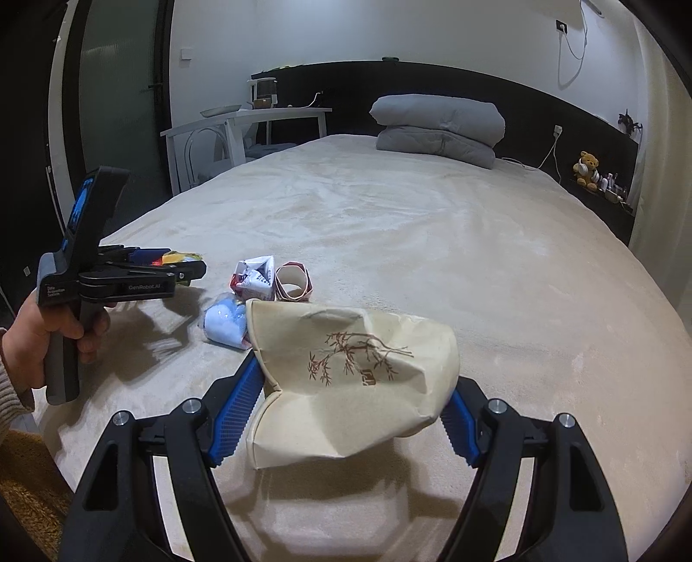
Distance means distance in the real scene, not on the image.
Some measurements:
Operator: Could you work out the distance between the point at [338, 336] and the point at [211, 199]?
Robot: around 61.4 centimeters
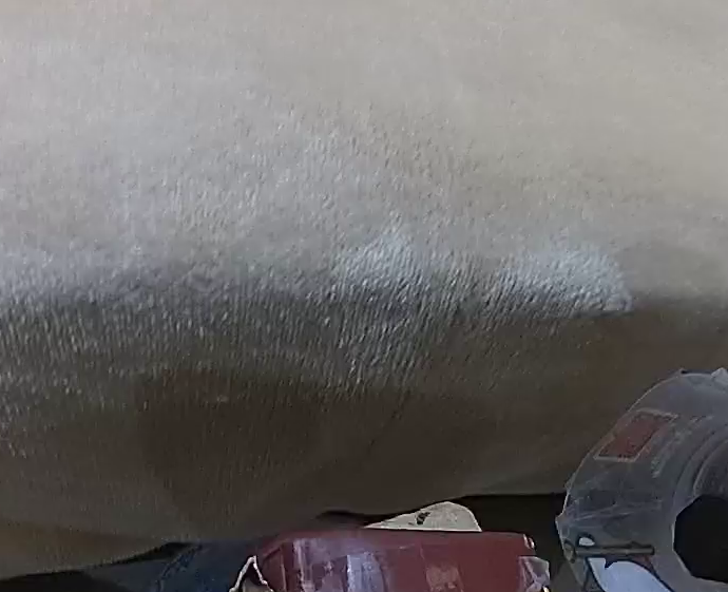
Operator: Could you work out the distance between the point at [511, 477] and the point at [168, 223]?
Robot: around 17.3 centimeters
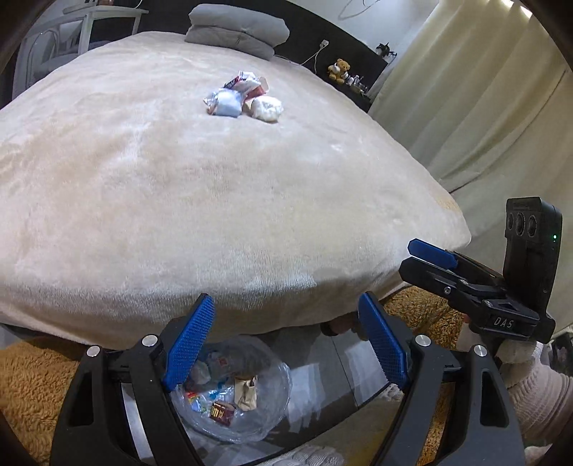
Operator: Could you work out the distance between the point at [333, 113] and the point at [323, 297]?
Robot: around 54.1 centimeters
